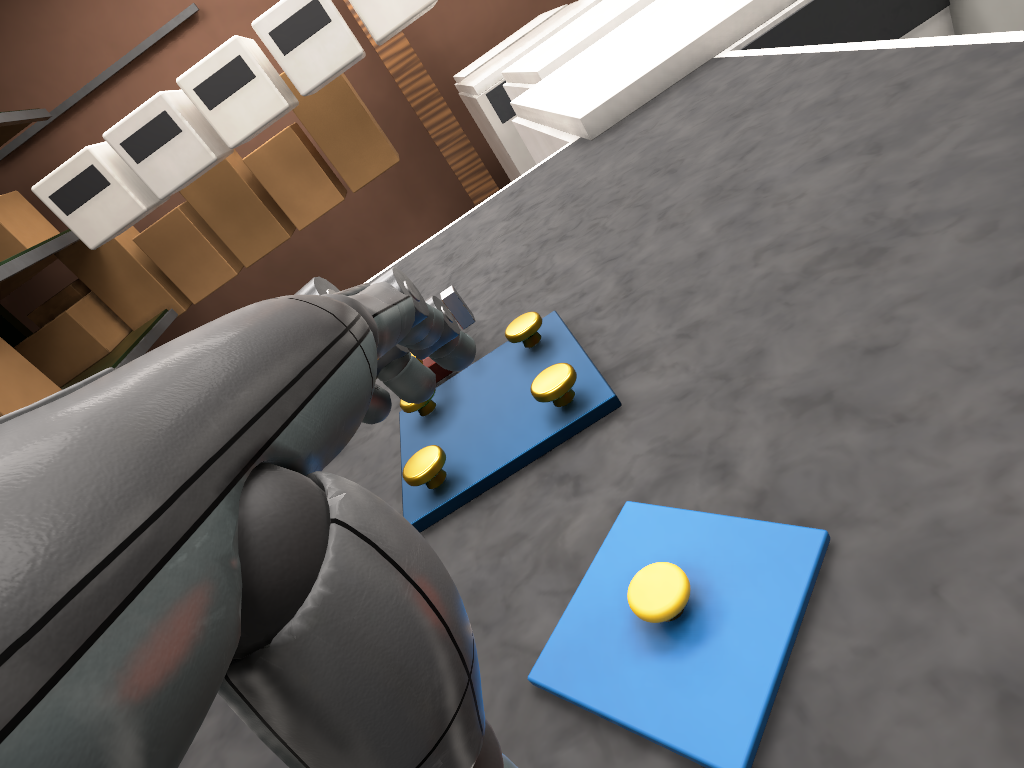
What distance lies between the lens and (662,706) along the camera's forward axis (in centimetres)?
32.0

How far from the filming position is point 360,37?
16.009 ft

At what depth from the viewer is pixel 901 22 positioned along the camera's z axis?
1.257 metres

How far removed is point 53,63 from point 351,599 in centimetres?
608.0

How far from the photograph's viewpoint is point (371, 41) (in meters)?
4.298

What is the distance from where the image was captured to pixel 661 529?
0.407 m

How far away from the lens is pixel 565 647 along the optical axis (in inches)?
14.90

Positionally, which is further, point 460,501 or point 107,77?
point 107,77

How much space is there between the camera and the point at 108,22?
4569 mm

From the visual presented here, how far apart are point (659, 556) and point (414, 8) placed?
11.655ft

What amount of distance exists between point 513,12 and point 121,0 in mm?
2832

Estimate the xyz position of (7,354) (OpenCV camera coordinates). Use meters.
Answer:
(-2.666, -0.156, 3.365)

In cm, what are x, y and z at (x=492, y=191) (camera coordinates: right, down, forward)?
(-14.9, -147.0, 486.4)

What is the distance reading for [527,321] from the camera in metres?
0.682

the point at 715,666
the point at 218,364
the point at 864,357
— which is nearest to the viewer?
the point at 218,364

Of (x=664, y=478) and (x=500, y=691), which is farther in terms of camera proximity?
(x=664, y=478)

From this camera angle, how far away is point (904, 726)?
10.47 inches

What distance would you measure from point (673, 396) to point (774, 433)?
0.336 ft

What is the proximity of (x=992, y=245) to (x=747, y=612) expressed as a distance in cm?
32.7

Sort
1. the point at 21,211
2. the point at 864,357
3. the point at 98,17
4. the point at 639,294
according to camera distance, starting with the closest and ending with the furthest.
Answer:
1. the point at 864,357
2. the point at 639,294
3. the point at 21,211
4. the point at 98,17

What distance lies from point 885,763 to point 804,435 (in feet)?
0.650

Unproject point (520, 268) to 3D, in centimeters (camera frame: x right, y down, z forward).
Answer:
(1.3, -17.1, 94.0)

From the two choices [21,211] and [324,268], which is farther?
[324,268]
